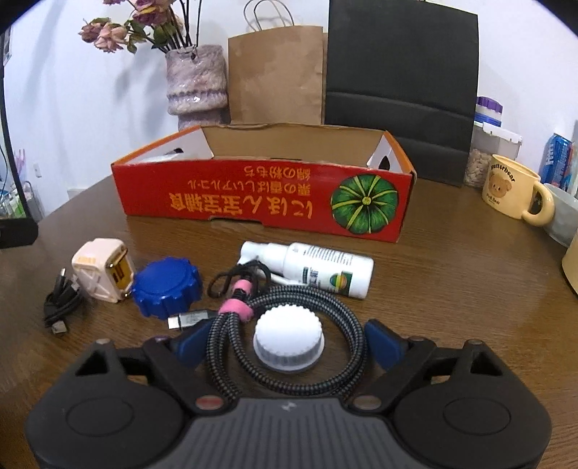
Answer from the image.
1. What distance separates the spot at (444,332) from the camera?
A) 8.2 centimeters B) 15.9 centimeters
B
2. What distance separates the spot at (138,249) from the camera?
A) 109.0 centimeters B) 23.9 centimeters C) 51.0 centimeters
B
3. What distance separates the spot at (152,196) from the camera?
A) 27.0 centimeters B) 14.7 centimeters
A
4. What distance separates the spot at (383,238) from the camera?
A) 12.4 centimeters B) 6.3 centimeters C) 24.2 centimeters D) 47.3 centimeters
C
